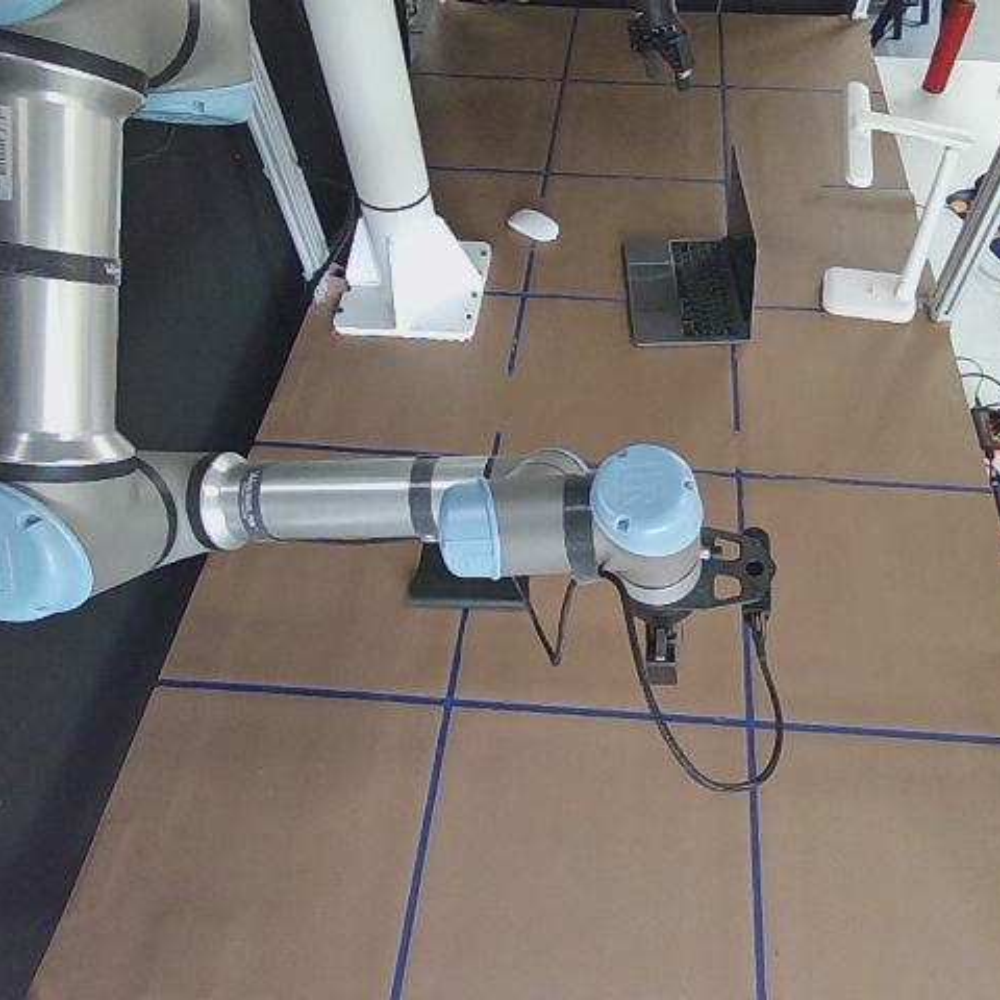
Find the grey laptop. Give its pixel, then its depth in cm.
(703, 288), 149.5 cm
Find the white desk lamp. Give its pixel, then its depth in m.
(846, 294), 1.454 m
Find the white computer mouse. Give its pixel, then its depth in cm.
(538, 226), 157.0 cm
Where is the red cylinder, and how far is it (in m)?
(953, 32), 2.006 m
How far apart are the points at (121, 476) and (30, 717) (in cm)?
53.4
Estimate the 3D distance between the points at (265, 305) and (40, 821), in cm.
94.7
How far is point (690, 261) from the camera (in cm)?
152.9
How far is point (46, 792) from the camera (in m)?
0.99
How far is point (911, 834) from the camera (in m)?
0.93
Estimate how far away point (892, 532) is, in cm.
118.3
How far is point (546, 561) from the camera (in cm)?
56.4
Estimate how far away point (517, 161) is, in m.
1.74
